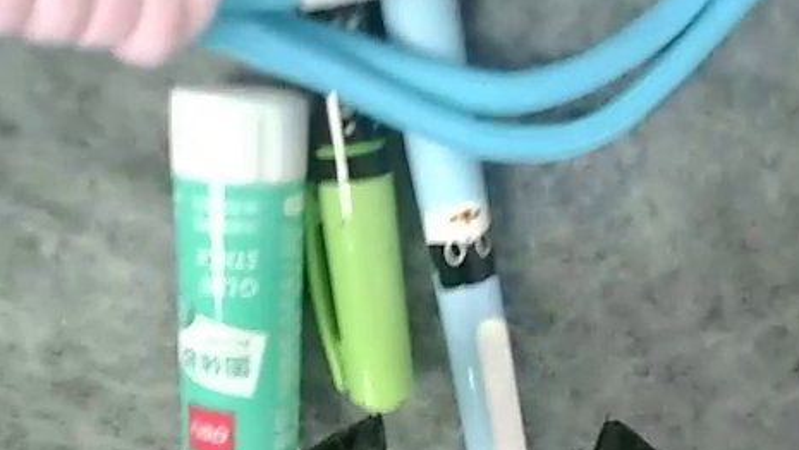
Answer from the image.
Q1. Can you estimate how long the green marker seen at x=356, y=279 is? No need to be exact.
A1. 5 centimeters

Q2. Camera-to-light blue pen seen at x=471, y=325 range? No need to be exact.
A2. 13 centimeters

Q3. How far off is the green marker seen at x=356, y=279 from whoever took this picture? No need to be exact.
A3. 13 centimeters

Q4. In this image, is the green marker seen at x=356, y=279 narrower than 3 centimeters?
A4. yes

